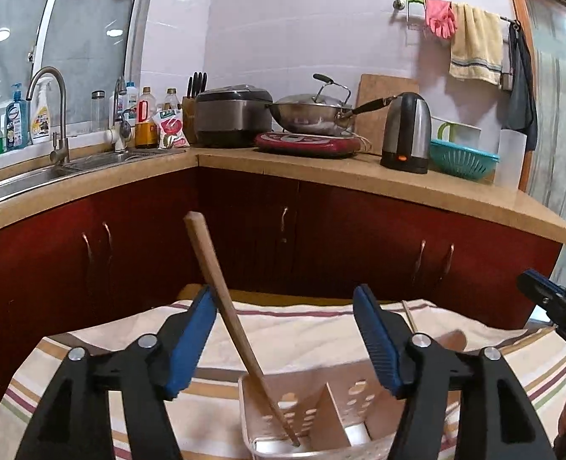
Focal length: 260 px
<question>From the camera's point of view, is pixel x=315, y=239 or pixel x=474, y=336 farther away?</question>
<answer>pixel x=315, y=239</answer>
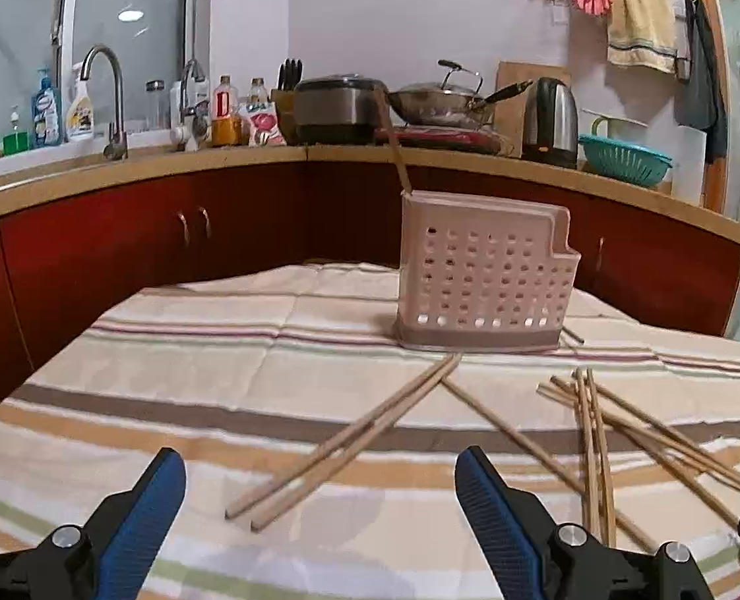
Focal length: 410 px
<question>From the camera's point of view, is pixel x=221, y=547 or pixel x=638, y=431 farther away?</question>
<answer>pixel x=638, y=431</answer>
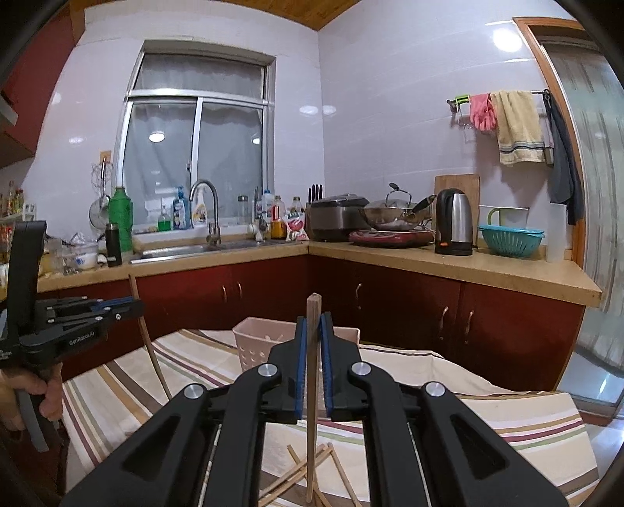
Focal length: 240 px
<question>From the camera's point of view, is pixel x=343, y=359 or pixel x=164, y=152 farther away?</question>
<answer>pixel x=164, y=152</answer>
